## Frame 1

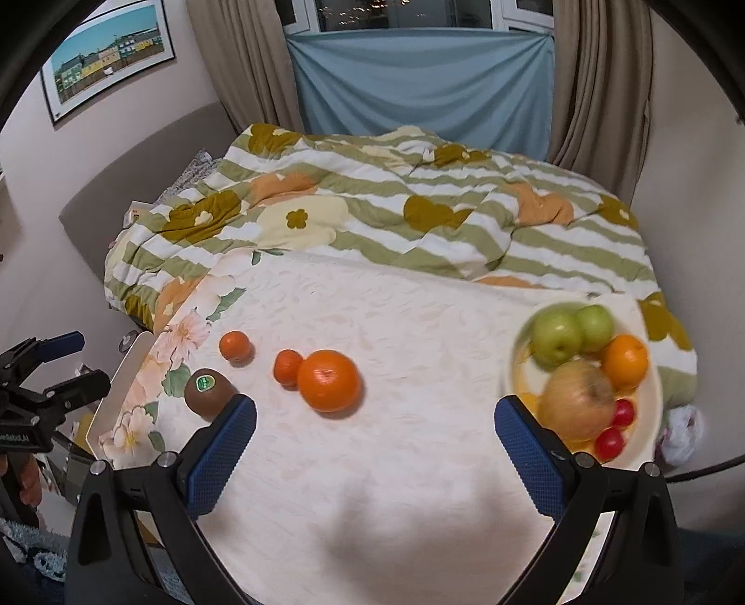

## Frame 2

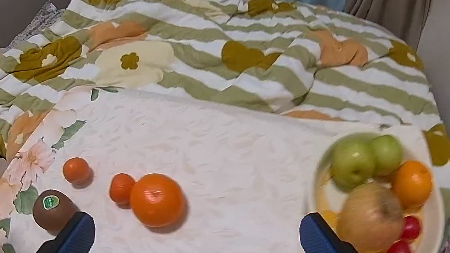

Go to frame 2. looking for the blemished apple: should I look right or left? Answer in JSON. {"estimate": "right"}
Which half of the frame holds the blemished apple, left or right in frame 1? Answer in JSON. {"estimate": "right"}
